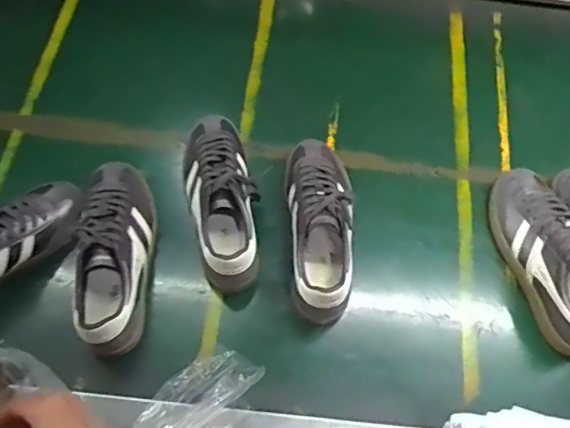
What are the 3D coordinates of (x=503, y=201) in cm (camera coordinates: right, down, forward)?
(32.4, -1.9, 78.0)

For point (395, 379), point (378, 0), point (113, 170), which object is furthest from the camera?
point (378, 0)

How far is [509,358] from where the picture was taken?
0.714 meters

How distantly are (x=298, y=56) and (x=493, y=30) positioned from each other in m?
0.373

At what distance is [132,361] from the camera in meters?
0.835

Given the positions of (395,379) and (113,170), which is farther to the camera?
(113,170)

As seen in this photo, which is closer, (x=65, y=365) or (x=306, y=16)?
(x=65, y=365)

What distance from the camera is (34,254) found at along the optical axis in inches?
27.81

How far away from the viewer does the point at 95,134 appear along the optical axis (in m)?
0.842

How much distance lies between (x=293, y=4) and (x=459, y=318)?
693 millimetres

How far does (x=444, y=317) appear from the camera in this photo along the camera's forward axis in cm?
71.8

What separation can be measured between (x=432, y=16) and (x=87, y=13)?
0.623 metres

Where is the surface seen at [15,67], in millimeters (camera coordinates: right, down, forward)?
(-653, -355, 1274)

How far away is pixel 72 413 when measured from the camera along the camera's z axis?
1.458 ft

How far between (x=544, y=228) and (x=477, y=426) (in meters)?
0.300

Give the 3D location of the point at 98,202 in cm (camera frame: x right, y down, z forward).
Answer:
(-24.8, -1.6, 70.1)

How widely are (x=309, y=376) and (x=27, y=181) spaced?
0.524m

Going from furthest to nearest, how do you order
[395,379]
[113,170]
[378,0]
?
[378,0]
[113,170]
[395,379]

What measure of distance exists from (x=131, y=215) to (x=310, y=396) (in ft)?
1.098

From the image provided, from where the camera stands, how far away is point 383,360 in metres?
0.689

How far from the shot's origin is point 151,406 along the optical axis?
615mm

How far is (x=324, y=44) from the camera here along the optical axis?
1066 millimetres

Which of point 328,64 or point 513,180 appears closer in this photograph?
point 513,180
